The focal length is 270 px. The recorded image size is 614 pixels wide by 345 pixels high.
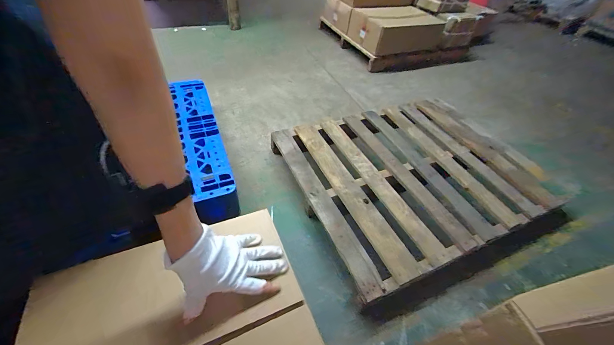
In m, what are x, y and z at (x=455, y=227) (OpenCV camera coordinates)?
(0.525, 0.193, 0.949)

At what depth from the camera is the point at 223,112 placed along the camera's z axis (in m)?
1.477

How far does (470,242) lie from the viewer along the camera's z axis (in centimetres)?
91.7

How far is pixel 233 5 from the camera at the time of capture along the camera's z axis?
236.7cm

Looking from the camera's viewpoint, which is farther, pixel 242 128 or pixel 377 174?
pixel 242 128

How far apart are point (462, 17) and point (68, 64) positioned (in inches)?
100.78

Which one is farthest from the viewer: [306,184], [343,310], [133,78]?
[306,184]

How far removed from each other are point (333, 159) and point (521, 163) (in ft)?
2.669

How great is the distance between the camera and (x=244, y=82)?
2.272 m

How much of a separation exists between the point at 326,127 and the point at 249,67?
1.329 meters

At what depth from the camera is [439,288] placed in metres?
0.947

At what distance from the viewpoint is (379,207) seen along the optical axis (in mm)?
1027

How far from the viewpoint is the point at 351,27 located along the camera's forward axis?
2.220m

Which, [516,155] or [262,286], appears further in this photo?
[516,155]

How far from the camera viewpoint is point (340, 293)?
0.886 meters

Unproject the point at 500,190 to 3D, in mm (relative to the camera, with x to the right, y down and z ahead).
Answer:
(764, 73, 1064)

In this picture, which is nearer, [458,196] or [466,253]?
[466,253]

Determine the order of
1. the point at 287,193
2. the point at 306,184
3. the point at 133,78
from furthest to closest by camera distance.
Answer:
the point at 287,193 → the point at 306,184 → the point at 133,78

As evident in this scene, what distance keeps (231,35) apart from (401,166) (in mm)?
1989

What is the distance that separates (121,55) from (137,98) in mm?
40

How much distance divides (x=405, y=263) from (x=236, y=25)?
238.1cm

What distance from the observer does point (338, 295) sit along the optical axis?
2.896 ft

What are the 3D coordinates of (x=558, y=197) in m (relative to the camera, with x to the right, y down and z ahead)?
(0.992, 0.099, 1.059)
